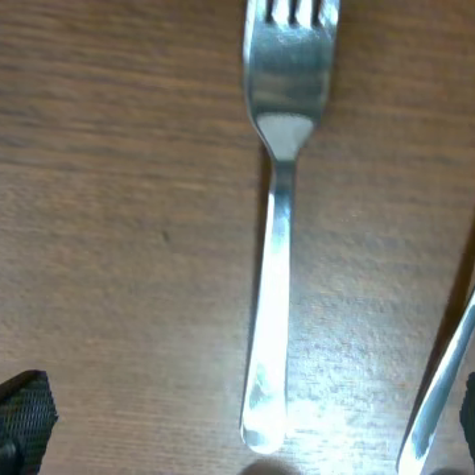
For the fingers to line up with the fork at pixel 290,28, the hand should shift 1.0cm right.
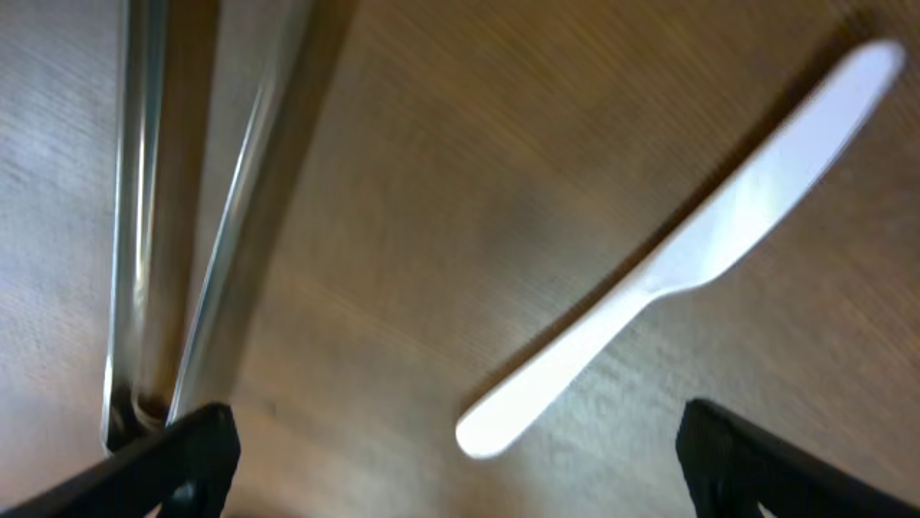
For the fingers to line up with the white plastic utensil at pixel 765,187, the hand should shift 8.6cm right.
